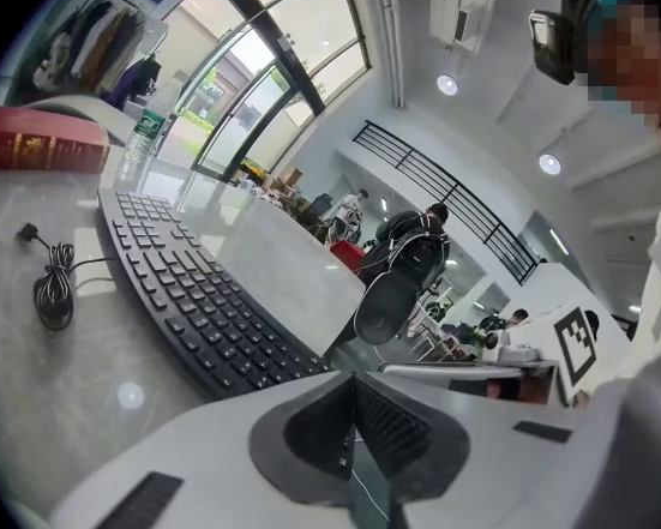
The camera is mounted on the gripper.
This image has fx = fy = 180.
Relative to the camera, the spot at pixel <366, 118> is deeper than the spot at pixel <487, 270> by 3.2ft.
